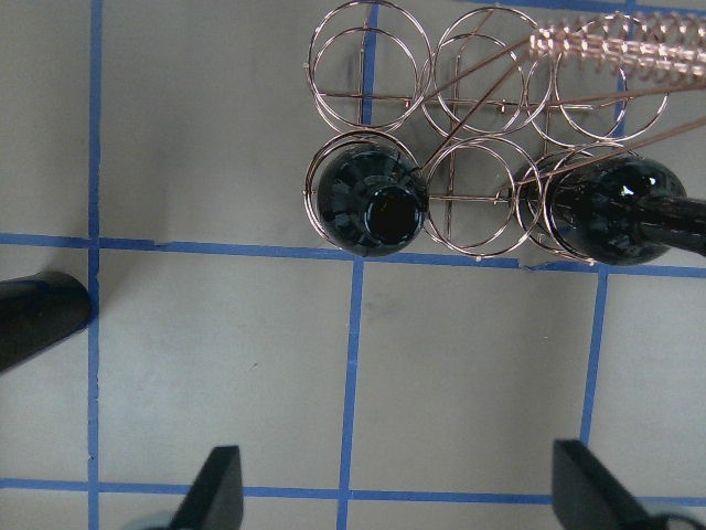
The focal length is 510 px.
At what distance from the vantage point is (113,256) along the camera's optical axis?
1.547ft

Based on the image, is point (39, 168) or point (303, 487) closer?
point (39, 168)

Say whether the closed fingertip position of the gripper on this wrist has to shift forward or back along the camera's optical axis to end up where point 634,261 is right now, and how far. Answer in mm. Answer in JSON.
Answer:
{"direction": "forward", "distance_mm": 164}

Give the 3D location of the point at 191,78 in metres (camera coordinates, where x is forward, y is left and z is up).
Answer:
(0.455, 0.150, 0.163)

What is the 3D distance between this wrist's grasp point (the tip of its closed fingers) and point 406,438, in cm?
36.3

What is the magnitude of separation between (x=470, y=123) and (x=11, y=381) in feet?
1.627

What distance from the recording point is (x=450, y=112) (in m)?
0.465

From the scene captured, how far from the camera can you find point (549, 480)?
514mm

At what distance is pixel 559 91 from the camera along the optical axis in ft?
1.542

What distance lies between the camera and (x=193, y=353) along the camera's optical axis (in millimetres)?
485

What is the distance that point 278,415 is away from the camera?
0.495m

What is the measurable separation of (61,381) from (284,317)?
22.0 centimetres

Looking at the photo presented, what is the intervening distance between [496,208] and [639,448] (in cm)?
28.7

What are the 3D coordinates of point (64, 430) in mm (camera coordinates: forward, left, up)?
(488, 284, -162)

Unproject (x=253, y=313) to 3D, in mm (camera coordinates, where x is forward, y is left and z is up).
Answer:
(482, 101, -49)

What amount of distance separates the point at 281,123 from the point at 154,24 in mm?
139

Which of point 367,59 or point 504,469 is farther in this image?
point 504,469

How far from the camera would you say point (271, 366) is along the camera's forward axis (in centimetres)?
48.9

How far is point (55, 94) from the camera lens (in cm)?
45.2

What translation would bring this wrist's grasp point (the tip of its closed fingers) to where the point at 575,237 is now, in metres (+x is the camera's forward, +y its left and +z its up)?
(0.181, -0.133, 0.076)

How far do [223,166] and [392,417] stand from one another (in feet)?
0.947

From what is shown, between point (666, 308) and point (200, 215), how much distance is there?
1.502 ft

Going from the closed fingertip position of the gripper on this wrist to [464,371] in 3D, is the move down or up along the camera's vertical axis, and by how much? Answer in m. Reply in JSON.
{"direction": "down", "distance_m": 0.047}

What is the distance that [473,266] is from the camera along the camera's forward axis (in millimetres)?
486
